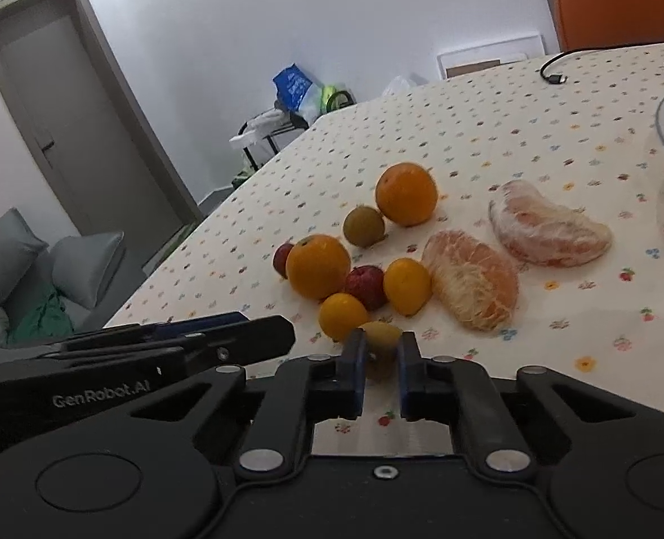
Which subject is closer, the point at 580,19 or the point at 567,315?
the point at 567,315

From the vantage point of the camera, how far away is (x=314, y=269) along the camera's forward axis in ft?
0.772

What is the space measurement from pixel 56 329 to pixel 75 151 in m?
1.255

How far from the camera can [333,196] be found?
358mm

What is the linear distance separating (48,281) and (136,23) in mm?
1625

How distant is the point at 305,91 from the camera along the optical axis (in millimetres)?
1825

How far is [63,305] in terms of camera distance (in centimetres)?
149.0

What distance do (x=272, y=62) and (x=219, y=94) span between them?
451 mm

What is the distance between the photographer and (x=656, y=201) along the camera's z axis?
17.7 centimetres

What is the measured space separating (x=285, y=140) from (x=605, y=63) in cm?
198.4

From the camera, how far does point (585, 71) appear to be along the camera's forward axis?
0.350m

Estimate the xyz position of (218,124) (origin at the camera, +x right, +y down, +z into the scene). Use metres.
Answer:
(-0.711, -0.867, 2.390)

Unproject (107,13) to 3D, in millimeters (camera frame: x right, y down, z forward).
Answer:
(-1512, -1574, 2044)

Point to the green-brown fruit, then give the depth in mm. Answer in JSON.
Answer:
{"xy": [381, 346], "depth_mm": 146}

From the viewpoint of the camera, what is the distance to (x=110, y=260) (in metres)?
1.430

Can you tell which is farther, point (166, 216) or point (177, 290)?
point (166, 216)

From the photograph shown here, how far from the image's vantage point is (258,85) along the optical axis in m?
2.072

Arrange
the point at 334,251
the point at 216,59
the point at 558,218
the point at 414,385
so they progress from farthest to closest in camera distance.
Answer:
1. the point at 216,59
2. the point at 334,251
3. the point at 558,218
4. the point at 414,385
